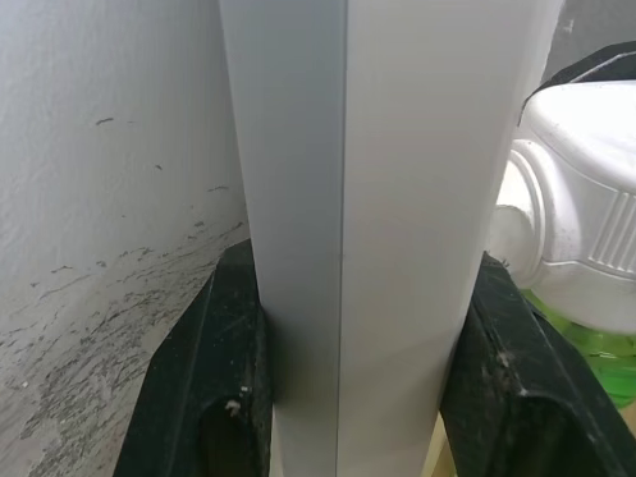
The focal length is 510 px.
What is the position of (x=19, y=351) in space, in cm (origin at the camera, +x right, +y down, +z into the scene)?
(-5.1, 1.9, 8.7)

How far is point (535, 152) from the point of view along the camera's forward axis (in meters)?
0.100

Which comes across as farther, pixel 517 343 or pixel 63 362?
pixel 63 362

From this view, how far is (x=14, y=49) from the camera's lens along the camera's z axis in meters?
0.064

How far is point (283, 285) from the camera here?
0.065 metres

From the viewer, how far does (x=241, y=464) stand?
64mm

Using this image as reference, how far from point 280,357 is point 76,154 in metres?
0.044

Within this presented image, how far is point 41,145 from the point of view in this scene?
0.072m

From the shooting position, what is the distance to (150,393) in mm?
61

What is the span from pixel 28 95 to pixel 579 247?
94 mm

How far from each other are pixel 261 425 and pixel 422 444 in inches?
1.34

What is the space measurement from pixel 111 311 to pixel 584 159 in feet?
0.304

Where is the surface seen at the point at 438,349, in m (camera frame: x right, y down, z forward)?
(0.016, 0.015, 0.070)

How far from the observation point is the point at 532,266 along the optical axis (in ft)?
0.336

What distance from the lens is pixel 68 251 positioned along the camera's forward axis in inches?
3.30

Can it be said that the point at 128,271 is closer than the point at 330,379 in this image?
No

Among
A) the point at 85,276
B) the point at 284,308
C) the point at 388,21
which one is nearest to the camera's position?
the point at 388,21
